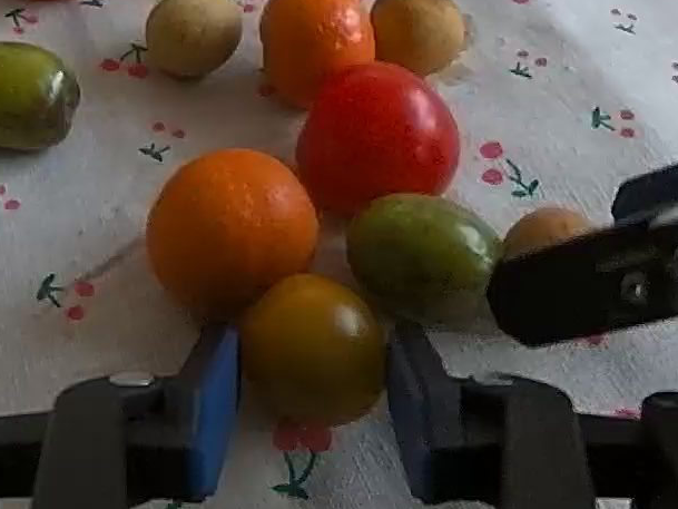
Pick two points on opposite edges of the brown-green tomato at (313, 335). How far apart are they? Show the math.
Physical span: about 3.1 cm
Edges: (313, 274), (313, 428)
Span in pixels = 428 - 274 = 154 px
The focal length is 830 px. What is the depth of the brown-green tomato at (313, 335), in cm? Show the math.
Depth = focal length * physical span / span in pixels = 830 * 3.1 / 154 = 16.7 cm
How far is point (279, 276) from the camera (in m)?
0.169
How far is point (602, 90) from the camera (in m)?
0.235
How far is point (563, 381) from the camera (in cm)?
17.7
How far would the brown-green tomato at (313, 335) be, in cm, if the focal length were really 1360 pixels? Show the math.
Depth = focal length * physical span / span in pixels = 1360 * 3.1 / 154 = 27.4 cm
